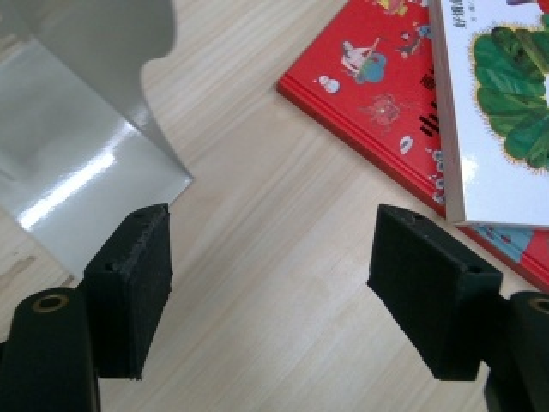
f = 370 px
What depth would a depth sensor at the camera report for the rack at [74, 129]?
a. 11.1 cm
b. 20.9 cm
b. 20.9 cm
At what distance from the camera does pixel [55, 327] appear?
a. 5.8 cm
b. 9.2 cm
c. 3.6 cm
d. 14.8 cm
a. 5.8 cm
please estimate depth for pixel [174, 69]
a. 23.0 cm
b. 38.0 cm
a. 23.0 cm
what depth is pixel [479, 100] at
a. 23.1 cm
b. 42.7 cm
a. 23.1 cm
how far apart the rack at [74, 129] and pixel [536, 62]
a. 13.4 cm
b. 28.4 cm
b. 28.4 cm
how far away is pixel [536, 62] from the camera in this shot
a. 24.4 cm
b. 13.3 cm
a. 24.4 cm
